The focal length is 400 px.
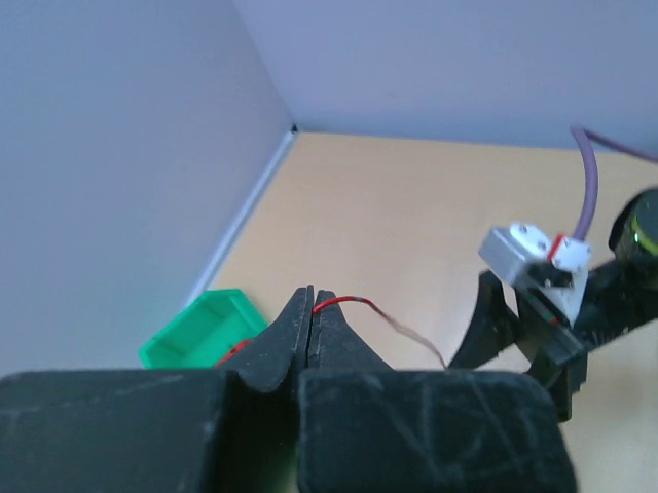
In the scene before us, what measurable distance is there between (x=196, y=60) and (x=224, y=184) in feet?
0.726

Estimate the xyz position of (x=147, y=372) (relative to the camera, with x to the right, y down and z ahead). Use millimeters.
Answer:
(-16, 10, 35)

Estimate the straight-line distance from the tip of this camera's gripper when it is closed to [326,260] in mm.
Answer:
550

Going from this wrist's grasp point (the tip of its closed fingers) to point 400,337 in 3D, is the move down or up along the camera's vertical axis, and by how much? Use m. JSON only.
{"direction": "down", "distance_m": 0.108}

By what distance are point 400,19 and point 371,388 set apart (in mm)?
701

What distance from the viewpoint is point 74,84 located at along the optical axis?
1.663ft

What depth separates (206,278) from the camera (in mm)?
765

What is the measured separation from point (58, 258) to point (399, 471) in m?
0.627

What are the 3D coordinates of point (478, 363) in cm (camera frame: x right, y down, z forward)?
(13.5, 10.2, 37.0)

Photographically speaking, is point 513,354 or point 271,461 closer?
point 271,461

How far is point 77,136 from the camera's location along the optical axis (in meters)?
0.523

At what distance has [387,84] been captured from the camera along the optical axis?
735 millimetres

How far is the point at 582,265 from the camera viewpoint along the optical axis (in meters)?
0.263

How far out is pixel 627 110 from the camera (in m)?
0.594

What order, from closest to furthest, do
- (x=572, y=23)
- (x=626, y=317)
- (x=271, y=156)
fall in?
(x=626, y=317) → (x=572, y=23) → (x=271, y=156)

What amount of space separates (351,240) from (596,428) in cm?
42.9

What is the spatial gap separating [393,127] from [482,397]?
0.839 meters

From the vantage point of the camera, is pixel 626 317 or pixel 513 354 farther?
pixel 513 354

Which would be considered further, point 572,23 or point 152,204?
point 152,204

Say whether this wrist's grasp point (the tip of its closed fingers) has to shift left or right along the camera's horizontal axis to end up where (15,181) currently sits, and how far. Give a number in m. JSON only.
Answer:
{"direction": "left", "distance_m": 0.370}

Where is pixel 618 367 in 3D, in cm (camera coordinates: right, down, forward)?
(34.7, 13.9, 48.2)

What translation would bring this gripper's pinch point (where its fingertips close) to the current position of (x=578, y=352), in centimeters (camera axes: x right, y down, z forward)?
(17.2, 5.2, 11.9)

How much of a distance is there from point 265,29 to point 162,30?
0.684 ft

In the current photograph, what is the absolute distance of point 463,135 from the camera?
0.762 metres

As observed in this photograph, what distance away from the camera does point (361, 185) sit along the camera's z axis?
0.764 m

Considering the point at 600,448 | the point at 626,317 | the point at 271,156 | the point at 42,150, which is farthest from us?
the point at 271,156

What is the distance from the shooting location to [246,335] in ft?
2.179
